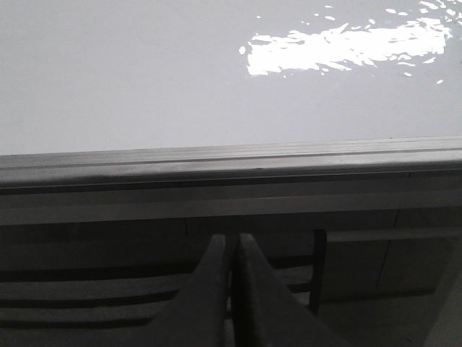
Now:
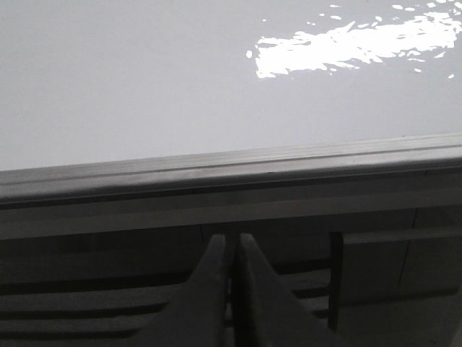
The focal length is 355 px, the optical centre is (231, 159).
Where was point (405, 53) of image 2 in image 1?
[396, 57]
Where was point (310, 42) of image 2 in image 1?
[303, 41]
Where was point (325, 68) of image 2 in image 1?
[318, 68]
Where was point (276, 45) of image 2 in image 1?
[269, 42]
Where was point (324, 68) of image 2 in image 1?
[316, 68]
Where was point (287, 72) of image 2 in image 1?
[280, 70]
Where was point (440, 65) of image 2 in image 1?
[430, 70]
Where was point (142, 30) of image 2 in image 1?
[135, 19]
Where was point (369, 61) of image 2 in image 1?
[360, 63]
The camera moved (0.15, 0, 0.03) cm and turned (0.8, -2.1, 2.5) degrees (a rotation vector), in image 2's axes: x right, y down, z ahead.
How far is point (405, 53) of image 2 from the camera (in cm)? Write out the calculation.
Same point in image 1: (396, 57)
Lens distortion: small
Corrected for the turn = (396, 57) rotated by (-0.8, 2.1, -2.5) degrees = (407, 53)
Parallax in x = 407 - 405 = 2 px, too small to triangulate
Depth ≈ 25.1 cm
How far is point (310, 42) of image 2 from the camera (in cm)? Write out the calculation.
Same point in image 1: (303, 41)
Lens distortion: small
Corrected for the turn = (303, 41) rotated by (-0.8, 2.1, -2.5) degrees = (311, 42)
Parallax in x = 311 - 310 = 1 px, too small to triangulate
Depth ≈ 25.7 cm
